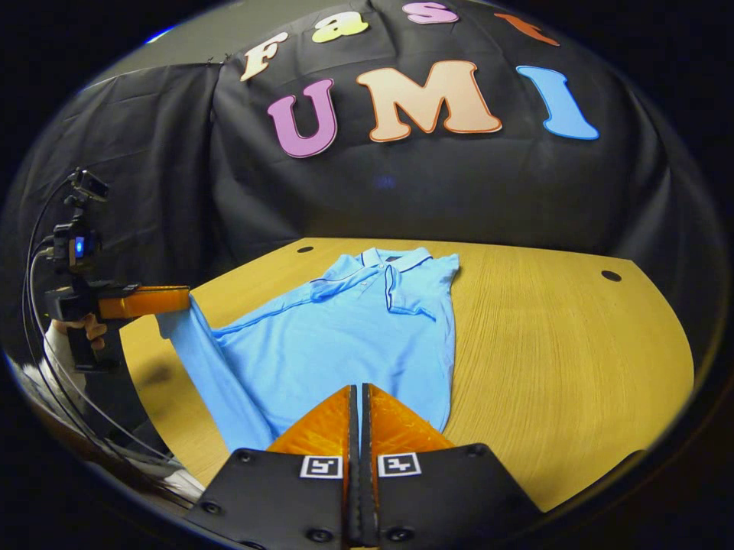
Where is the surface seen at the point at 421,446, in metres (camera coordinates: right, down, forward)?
(0.022, 0.075, 0.071)

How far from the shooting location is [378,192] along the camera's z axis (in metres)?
0.669

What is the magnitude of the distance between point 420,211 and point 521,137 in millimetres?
381

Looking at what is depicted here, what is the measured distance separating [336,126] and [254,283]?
55.6 centimetres

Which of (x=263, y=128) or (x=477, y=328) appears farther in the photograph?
(x=263, y=128)

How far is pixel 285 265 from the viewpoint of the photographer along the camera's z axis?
62.1 cm

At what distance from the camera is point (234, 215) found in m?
0.880

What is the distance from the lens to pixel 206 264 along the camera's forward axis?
2.860 feet

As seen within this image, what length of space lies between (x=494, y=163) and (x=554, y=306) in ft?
1.393

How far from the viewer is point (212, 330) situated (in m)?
0.340

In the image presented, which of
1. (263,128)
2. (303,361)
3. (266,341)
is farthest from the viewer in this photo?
(263,128)

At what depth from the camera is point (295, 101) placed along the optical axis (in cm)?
58.4

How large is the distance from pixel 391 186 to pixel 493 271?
388mm

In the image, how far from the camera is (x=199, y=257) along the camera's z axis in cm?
83.1

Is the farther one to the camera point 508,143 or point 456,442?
point 508,143

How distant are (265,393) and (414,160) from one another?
2.156 ft

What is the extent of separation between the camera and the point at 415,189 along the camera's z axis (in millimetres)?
624

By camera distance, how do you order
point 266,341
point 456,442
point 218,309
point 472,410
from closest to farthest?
1. point 456,442
2. point 472,410
3. point 266,341
4. point 218,309

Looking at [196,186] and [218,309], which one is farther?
[196,186]

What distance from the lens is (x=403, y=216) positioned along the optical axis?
680 millimetres

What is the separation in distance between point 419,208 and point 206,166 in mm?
903

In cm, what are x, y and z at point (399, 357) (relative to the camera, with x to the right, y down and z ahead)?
(3.8, 10.7, 26.4)

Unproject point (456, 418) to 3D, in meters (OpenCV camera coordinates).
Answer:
(0.081, 0.145, 0.173)
